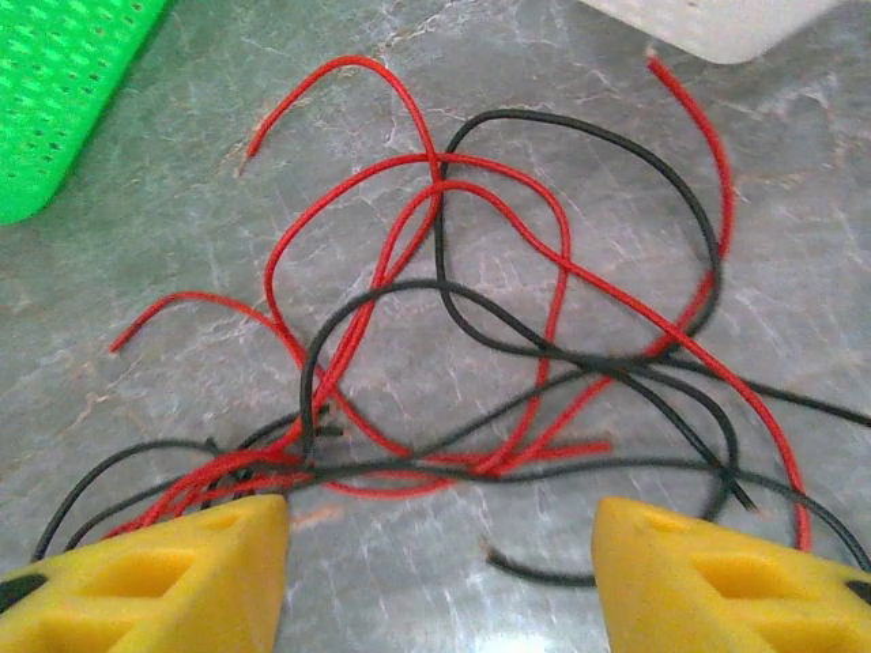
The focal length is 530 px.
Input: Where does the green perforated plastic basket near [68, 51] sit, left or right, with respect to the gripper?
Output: The green perforated plastic basket near [68, 51] lies to the gripper's left.
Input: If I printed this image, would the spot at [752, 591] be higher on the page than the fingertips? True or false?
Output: False.
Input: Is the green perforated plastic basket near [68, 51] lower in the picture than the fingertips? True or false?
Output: False.
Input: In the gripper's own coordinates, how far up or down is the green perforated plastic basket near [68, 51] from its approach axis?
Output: The gripper's vertical error to the green perforated plastic basket near [68, 51], expressed in its own frame, is 78 millimetres up.
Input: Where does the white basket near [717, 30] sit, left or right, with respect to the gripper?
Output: The white basket near [717, 30] lies to the gripper's right.
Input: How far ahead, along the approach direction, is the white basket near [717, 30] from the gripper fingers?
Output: Looking down the gripper's axis, the fingertips are behind the white basket near [717, 30] by 135 millimetres.
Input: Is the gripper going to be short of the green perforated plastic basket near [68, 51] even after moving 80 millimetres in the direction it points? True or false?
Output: True.
